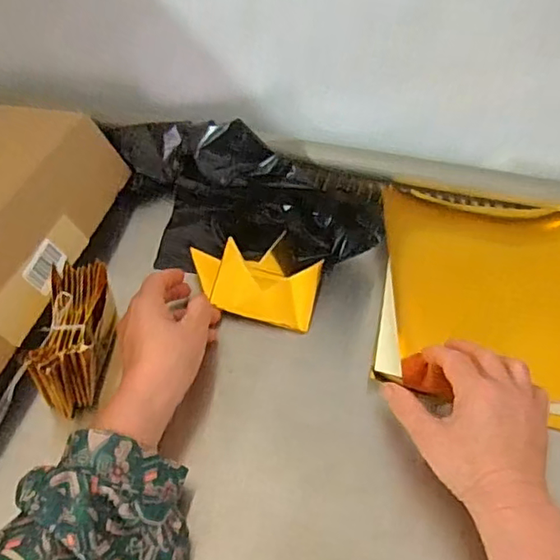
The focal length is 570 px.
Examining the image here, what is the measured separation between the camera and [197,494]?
17.54 inches

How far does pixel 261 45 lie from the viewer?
62.6 centimetres

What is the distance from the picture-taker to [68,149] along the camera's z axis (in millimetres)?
554

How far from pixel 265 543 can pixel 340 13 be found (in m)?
0.500

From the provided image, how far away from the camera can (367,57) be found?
0.601 m

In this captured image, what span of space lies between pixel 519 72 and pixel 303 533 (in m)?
0.490

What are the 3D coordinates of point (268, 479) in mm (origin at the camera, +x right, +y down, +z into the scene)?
(-9, 149, 426)

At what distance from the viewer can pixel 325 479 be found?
0.438 meters

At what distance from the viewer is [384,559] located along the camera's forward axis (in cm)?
39.9

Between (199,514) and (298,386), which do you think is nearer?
(199,514)

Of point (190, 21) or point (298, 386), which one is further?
point (190, 21)

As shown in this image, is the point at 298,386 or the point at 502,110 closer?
the point at 298,386

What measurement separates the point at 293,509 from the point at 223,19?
503 millimetres

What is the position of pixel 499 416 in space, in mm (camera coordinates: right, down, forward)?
(155, 97, 408)

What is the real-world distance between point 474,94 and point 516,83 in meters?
0.041

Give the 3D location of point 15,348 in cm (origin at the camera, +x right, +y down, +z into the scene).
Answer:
(-21.8, 5.6, 45.8)

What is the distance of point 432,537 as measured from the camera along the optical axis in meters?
0.412

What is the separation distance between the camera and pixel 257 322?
1.766 ft

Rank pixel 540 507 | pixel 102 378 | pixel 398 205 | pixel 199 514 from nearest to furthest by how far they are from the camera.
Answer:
pixel 540 507
pixel 199 514
pixel 102 378
pixel 398 205

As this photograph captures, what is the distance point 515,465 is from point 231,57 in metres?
0.505

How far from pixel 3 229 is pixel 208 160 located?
0.215 metres

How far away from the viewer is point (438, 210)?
671 mm

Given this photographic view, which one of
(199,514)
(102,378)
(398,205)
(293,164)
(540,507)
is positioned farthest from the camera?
(398,205)
